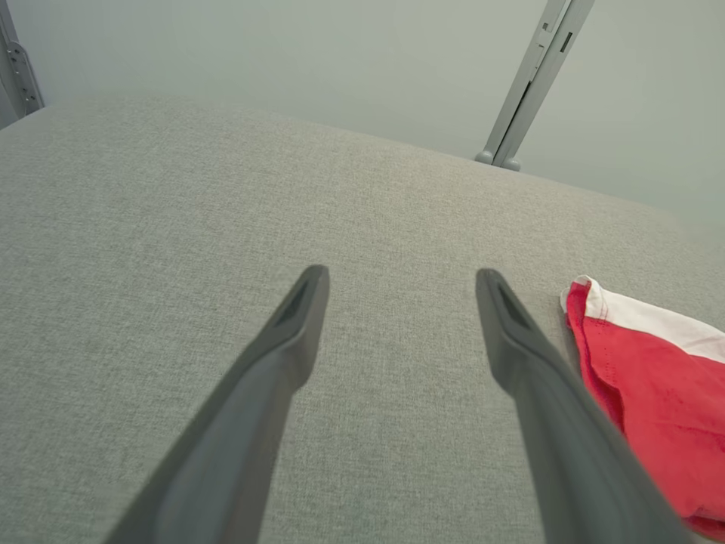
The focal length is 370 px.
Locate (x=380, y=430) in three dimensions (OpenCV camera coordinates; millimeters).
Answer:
(10, 86, 202)

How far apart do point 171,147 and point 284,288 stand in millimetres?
196

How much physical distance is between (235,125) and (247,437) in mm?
392

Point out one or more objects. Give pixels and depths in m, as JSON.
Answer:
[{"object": "garment", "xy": [723, 408], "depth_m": 0.232}]

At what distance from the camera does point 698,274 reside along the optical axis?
1.188 ft

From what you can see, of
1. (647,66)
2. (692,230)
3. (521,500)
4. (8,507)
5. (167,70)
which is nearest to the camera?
(8,507)

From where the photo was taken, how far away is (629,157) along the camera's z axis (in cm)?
76.6

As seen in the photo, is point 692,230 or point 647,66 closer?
point 692,230

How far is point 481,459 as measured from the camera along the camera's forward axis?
20.1 cm

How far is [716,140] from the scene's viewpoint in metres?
0.709

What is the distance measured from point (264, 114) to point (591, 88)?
0.652 m

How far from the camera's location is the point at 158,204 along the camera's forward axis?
0.284 m

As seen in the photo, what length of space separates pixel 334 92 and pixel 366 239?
1.869 ft

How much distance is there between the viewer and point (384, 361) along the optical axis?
227 mm

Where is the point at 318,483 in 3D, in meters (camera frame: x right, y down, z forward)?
(-0.021, 0.103, 0.183)

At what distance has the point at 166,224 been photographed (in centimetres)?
27.1

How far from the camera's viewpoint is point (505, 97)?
2.348 feet

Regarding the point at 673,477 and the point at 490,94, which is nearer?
the point at 673,477
